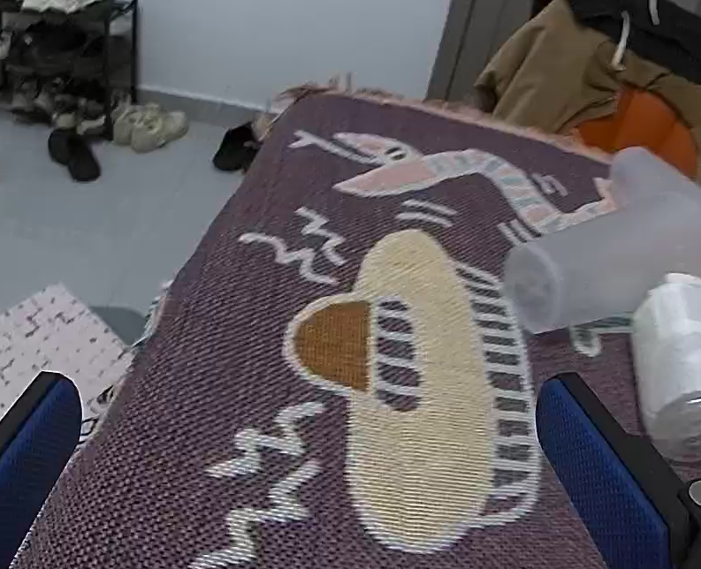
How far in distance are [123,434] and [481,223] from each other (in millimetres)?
299

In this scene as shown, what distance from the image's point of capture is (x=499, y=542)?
0.23m

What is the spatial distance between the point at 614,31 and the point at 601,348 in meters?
0.88

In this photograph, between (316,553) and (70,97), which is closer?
(316,553)

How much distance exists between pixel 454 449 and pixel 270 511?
0.314 ft

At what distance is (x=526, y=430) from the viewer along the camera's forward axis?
27.6 centimetres

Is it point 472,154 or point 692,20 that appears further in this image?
point 692,20

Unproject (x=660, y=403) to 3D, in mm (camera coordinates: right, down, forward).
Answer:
(175, 71, 267)

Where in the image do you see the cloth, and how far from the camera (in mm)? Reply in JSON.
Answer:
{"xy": [213, 355], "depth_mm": 270}

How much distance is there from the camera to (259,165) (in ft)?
1.34

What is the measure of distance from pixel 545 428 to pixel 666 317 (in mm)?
232

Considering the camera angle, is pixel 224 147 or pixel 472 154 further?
pixel 224 147

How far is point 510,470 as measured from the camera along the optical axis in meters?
0.26

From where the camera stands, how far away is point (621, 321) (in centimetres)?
35.9

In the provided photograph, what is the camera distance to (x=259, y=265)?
1.069 feet

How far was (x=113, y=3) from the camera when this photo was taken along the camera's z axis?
1423 millimetres

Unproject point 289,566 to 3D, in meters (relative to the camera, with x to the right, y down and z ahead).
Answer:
(-0.023, 0.117, 0.202)

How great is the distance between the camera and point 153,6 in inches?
61.78
